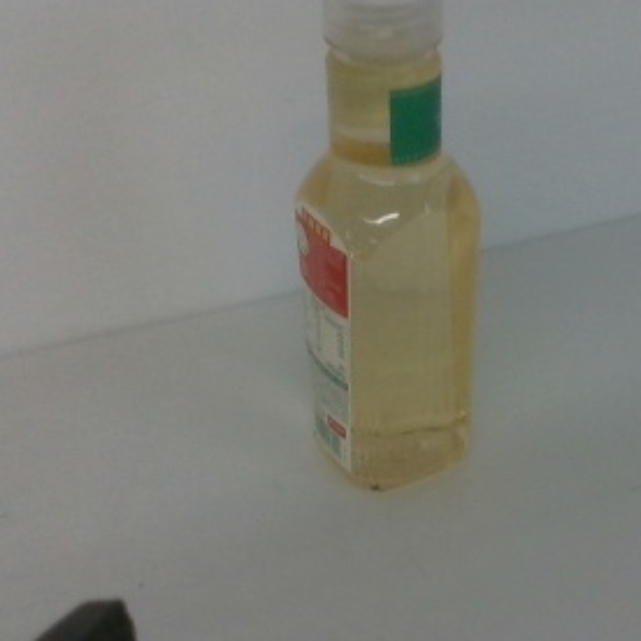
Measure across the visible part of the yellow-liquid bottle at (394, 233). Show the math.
True span: about 7.0 cm
Edges: (296, 233), (479, 233)
Span in pixels = 479 - 296 = 183 px
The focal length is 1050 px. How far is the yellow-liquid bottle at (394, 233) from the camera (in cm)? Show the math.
Distance from the camera = focal length * true span / span in pixels = 1050 * 7.0 / 183 = 40.2 cm
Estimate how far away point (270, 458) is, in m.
0.488
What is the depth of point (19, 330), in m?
0.517
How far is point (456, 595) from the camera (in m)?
0.423
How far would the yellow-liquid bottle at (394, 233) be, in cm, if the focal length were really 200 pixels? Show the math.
Distance from the camera = focal length * true span / span in pixels = 200 * 7.0 / 183 = 7.7 cm
